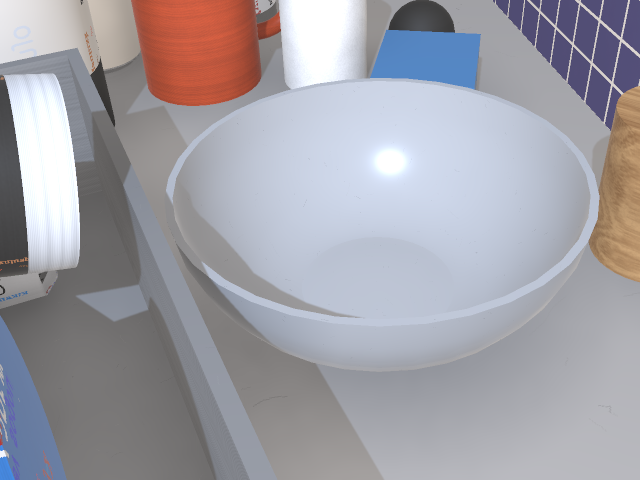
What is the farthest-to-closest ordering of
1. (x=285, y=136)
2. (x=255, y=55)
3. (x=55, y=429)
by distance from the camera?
(x=255, y=55), (x=285, y=136), (x=55, y=429)

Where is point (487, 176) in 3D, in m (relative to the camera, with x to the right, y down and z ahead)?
(0.072, -0.027, 0.346)

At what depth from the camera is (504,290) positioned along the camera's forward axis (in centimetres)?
31.1

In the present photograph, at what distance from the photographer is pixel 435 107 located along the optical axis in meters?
0.355

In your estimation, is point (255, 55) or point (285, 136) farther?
point (255, 55)

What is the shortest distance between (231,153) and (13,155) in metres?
0.123

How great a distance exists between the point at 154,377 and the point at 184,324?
90mm

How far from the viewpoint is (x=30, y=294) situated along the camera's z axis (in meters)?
0.310

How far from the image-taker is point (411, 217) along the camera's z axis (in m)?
0.359

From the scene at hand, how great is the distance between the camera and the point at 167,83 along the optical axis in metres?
0.458

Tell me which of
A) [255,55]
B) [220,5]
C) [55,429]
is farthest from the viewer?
[255,55]

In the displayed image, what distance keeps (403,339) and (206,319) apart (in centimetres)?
10.9

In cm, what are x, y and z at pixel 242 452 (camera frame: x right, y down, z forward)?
(-1.7, 4.8, 18.0)

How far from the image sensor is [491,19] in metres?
0.540

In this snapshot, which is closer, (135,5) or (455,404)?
(455,404)

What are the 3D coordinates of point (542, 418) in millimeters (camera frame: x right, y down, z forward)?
(77, 62, 277)

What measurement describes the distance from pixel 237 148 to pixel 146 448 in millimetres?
133

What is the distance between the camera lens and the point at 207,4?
428 millimetres

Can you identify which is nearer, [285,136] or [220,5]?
[285,136]

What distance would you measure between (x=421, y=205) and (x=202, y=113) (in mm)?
159

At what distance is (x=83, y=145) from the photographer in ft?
1.232

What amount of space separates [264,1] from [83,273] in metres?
0.258

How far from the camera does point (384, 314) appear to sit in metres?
0.315
